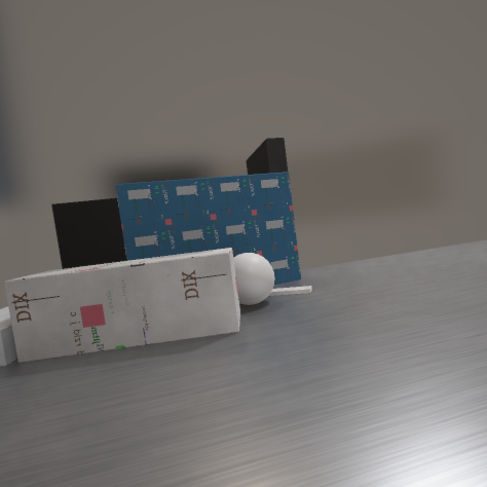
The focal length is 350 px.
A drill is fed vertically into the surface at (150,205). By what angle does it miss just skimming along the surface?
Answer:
0°
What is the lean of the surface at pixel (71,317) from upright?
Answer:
0°
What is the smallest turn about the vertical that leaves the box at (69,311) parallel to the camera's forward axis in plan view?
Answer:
89°
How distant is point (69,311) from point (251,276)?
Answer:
16.2 cm
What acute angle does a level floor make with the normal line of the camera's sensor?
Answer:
3°
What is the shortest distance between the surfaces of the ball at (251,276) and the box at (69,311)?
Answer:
0.8 cm
